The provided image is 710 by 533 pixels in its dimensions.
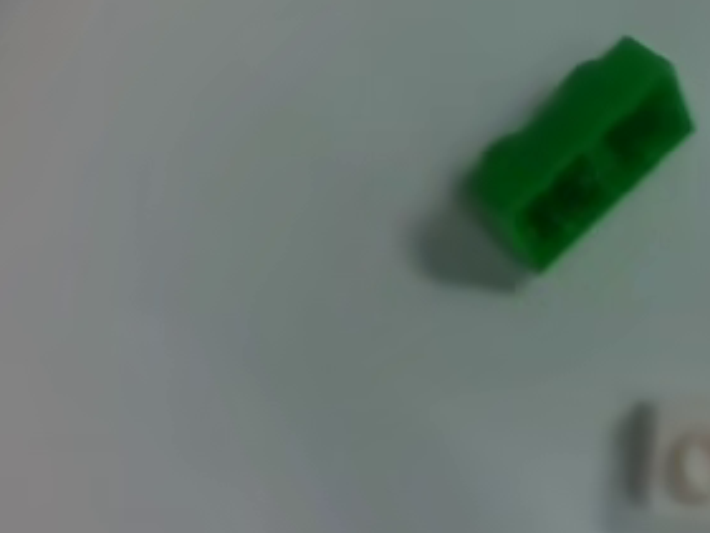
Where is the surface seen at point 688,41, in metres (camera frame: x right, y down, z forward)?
(0.048, -0.033, 0.221)

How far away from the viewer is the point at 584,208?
213 millimetres

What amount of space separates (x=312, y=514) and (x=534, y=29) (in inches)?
2.98

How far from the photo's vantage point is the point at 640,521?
213mm

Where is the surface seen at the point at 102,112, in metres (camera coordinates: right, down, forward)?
(-0.035, -0.021, 0.218)

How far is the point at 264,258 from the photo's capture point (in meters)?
0.216

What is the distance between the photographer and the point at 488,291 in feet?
0.709

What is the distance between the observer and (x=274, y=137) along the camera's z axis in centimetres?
21.8

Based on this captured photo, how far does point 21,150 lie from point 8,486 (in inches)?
1.81

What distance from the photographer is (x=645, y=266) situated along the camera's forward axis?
21.7 centimetres

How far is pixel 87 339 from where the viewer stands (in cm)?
21.4

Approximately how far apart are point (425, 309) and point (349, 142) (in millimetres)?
26

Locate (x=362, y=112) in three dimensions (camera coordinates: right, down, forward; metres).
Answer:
(0.001, -0.022, 0.219)

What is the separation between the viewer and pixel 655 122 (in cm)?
21.3

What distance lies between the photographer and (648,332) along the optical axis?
0.709ft

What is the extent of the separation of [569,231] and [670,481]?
37 mm

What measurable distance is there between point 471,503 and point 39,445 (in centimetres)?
5.9
